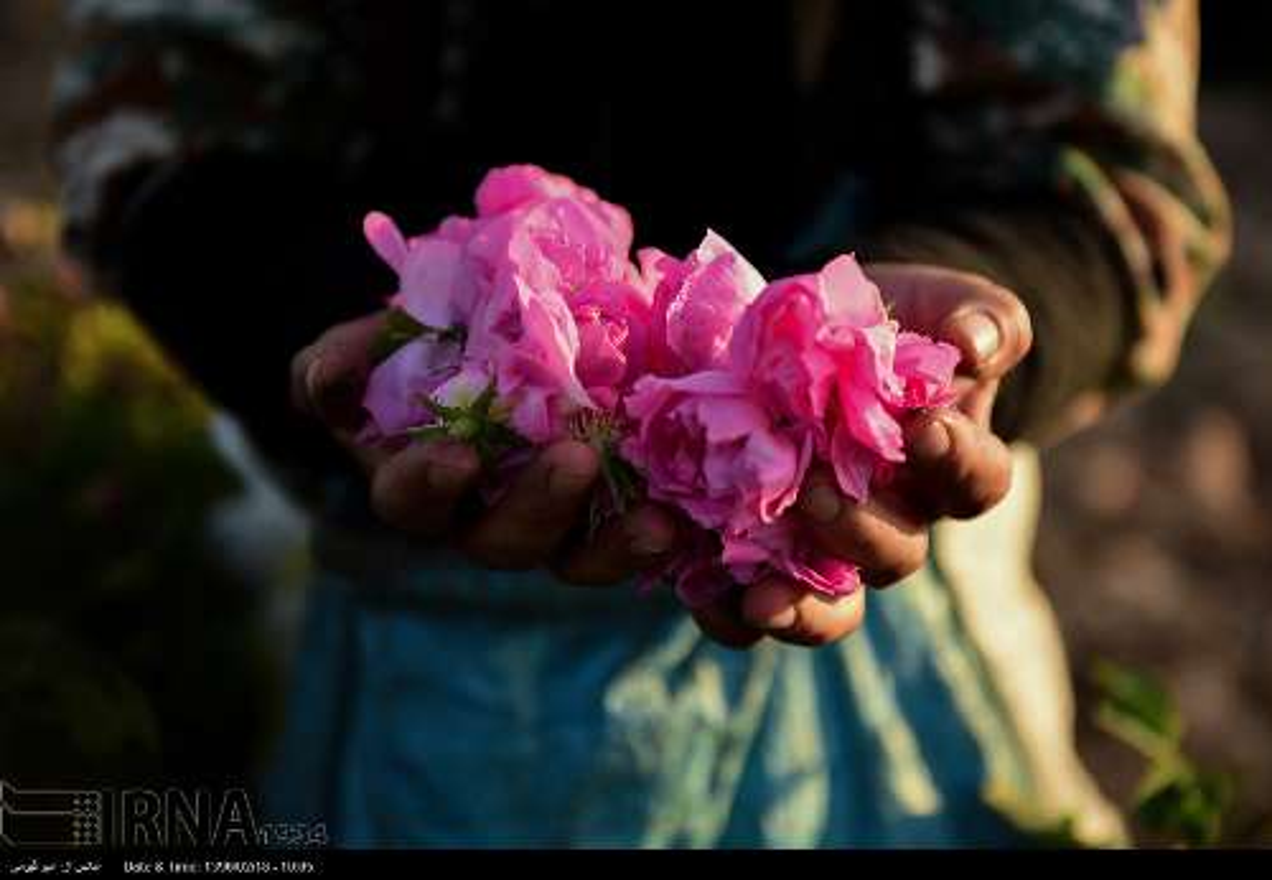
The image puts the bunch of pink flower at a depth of 82.0 cm.
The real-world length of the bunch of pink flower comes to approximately 18.3 cm.
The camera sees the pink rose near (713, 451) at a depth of 77.7 cm.
